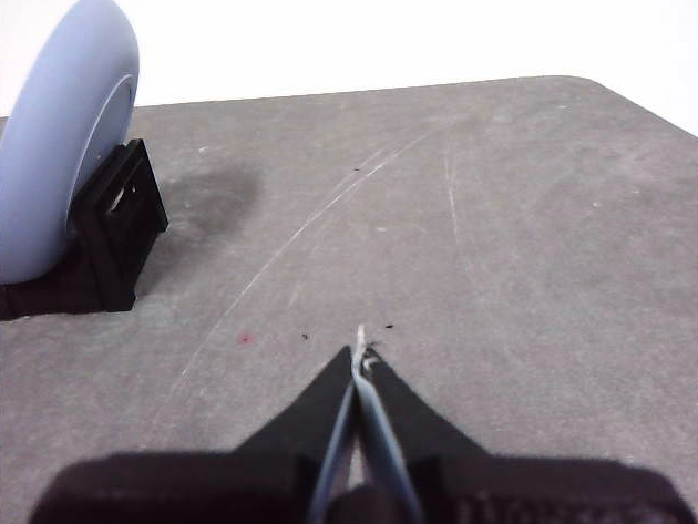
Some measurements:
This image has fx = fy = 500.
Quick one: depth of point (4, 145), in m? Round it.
0.24 m

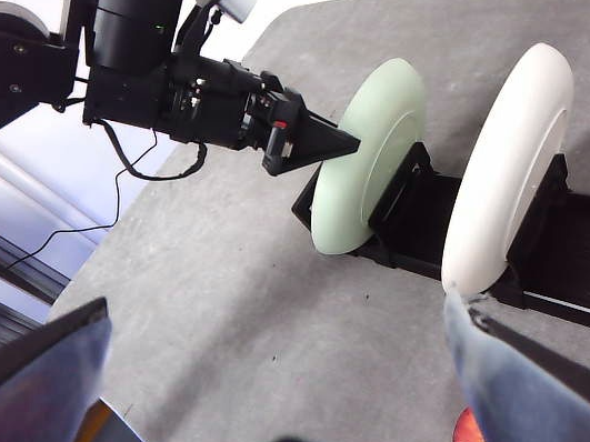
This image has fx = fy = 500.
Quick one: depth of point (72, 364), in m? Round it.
0.09 m

